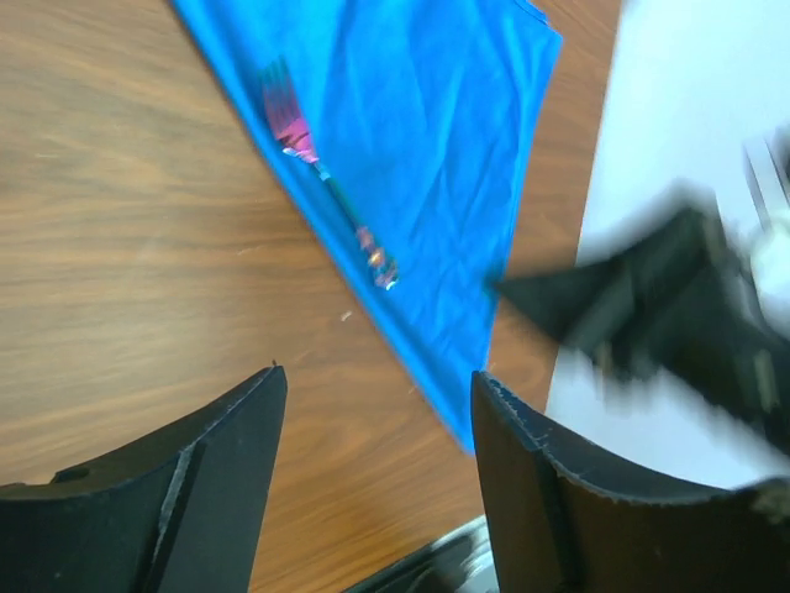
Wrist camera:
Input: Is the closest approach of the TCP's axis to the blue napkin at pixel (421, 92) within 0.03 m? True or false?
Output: false
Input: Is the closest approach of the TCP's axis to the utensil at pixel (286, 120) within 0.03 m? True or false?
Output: false
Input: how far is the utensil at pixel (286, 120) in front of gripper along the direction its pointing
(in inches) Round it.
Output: around 9 in
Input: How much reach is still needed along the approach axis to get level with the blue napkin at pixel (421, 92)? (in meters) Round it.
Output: around 0.31 m
